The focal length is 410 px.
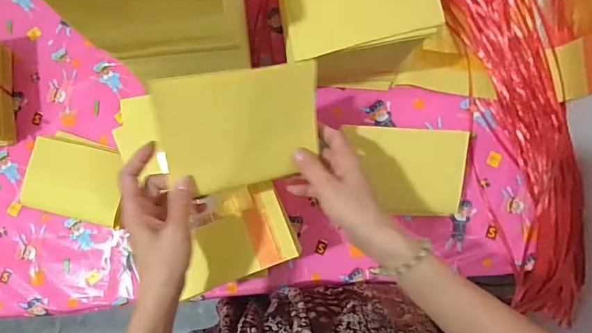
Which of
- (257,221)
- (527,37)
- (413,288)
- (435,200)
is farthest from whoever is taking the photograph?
(527,37)

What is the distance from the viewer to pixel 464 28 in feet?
2.155

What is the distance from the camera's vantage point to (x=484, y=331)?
0.368 metres

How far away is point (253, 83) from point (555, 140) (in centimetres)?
45.3

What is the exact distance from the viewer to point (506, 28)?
654mm

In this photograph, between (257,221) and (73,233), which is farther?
(73,233)

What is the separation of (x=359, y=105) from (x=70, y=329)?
4.164 feet

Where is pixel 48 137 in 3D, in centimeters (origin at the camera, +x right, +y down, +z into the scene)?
(-38.3, -4.5, 59.8)

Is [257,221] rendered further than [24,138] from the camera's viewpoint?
No

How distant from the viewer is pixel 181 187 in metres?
0.384

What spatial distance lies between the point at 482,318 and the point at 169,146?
31.6 cm

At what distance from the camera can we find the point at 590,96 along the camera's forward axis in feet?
1.974

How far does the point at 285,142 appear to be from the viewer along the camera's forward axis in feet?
1.388

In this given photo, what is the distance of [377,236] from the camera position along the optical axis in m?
0.384

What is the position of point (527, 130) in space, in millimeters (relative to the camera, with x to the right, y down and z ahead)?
(322, -49, 627)

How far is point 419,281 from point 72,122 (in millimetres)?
568

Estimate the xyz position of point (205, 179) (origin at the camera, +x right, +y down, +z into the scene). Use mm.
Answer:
(-91, 14, 400)

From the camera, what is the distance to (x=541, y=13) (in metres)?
0.661

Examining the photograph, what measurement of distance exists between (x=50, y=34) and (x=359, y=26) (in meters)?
0.504

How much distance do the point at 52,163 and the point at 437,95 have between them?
23.87 inches

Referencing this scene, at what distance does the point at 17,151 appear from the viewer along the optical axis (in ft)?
2.007

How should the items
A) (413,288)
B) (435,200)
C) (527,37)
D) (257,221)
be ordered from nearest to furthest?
(413,288), (257,221), (435,200), (527,37)

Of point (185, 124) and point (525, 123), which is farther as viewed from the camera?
point (525, 123)
